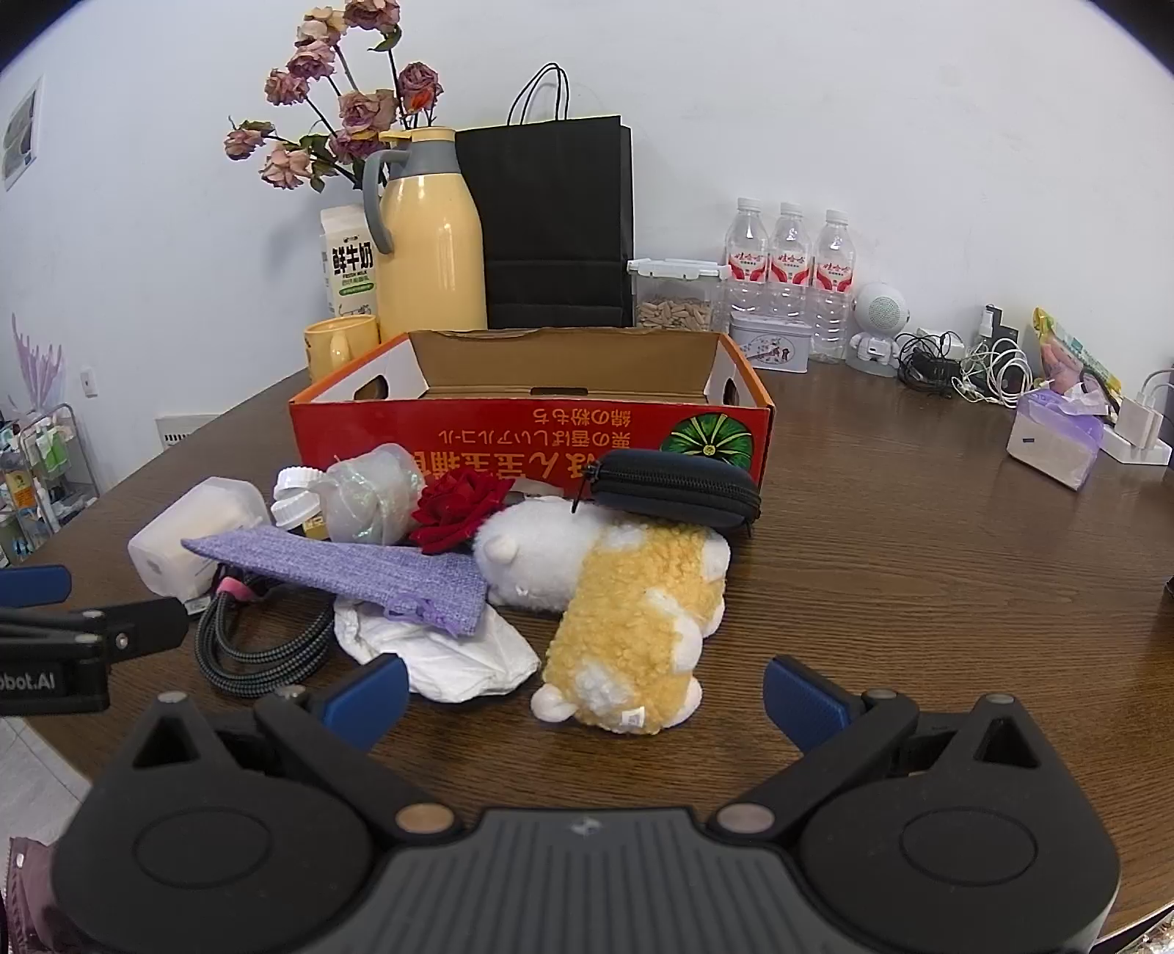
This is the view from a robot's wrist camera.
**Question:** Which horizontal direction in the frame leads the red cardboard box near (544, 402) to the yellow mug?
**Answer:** left

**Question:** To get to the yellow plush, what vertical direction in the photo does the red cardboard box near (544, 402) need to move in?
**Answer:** down

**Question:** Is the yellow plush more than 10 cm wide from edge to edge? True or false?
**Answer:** false

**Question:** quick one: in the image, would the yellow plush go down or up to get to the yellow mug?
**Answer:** up

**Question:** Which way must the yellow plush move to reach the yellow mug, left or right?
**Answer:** left

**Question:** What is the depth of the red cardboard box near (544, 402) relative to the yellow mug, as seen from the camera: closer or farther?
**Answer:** closer

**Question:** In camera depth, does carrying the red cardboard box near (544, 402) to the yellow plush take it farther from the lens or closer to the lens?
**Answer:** closer

